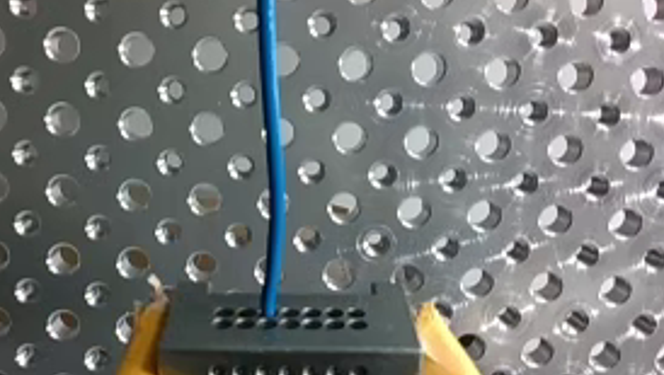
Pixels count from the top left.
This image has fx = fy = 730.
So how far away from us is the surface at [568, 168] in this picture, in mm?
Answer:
213 mm.
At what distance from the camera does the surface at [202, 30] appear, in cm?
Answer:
About 19.9 cm.
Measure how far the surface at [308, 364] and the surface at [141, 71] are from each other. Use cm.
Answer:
Looks like 11.6 cm.
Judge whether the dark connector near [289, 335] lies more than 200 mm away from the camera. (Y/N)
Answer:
N.
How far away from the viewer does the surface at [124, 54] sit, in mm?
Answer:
About 198 mm.
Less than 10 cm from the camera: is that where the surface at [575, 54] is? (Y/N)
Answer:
N.
